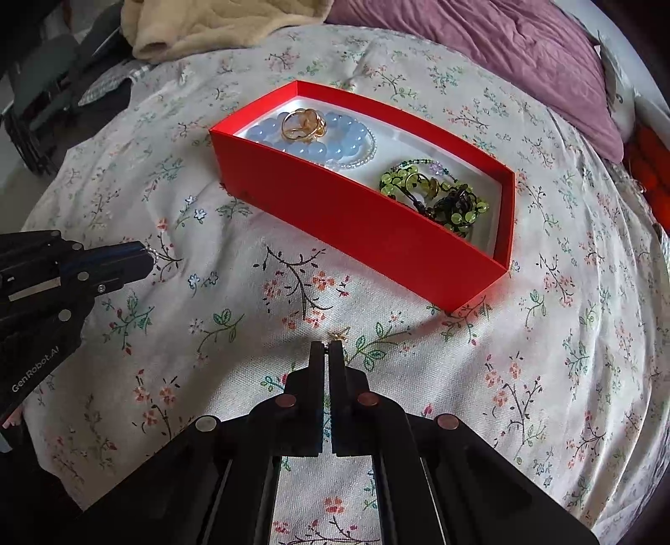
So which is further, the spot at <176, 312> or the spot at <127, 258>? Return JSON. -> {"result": "spot at <176, 312>"}
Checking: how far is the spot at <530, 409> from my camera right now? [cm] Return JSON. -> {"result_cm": 11.8}
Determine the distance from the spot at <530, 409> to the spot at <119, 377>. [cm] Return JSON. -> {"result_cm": 26.9}
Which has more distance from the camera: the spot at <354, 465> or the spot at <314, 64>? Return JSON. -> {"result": "spot at <314, 64>"}
